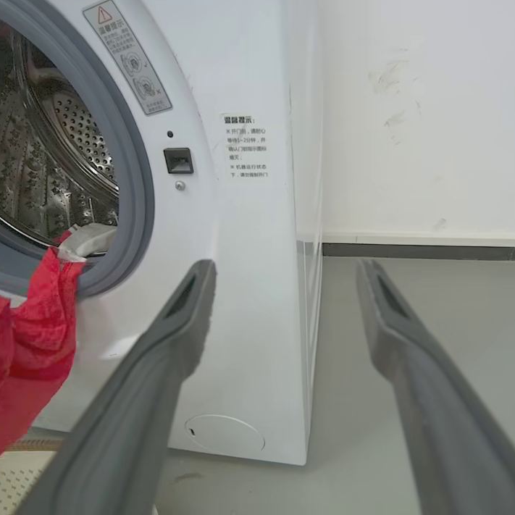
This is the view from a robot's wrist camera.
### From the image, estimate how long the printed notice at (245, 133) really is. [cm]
5 cm

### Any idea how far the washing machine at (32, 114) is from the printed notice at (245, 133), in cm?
68 cm

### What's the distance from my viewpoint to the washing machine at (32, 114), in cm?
70 cm

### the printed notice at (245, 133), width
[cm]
3 cm

